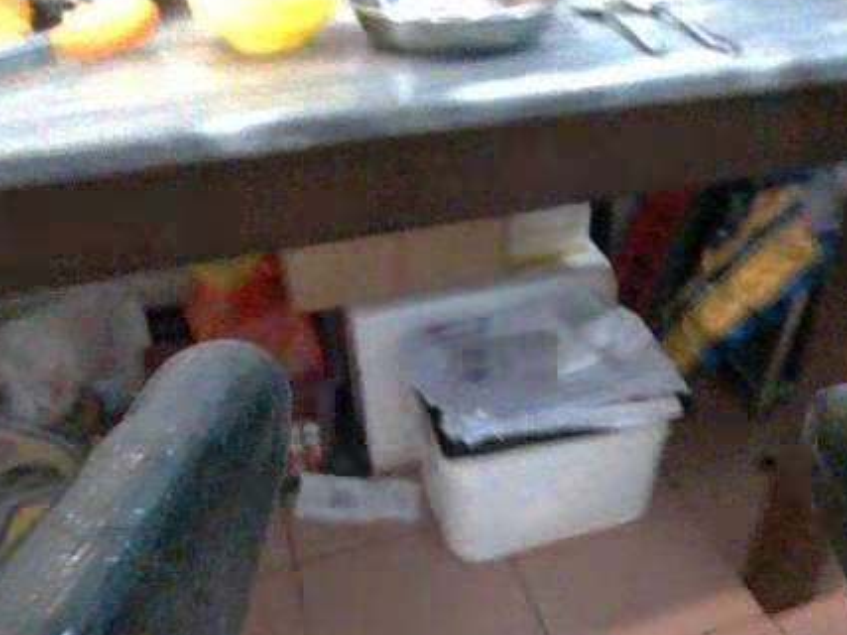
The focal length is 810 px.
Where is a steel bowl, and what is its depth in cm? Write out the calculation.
Position in the image: (425, 22)
Edge pixels: (356, 11), (554, 11)
Apparent size = 554 - 356 = 198 px
Real size ≈ 12.8 cm
Distance = focal length * real size / apparent size = 810 * 12.8 / 198 = 52.4 cm
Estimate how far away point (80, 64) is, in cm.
51.4
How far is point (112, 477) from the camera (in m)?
0.07
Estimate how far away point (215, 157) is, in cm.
42.9
